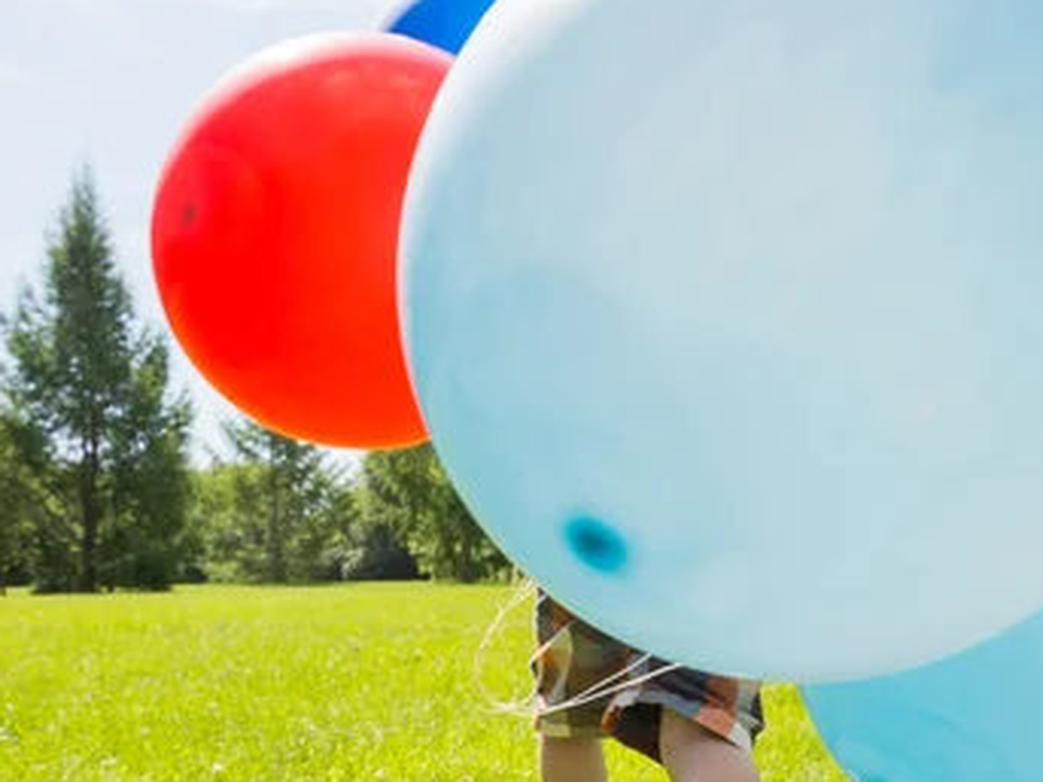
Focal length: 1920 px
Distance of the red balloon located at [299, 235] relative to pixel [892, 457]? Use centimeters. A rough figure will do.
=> ~50 cm
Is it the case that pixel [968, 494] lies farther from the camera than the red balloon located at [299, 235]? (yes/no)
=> no
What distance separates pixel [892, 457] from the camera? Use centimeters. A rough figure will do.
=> Maybe 98 cm.
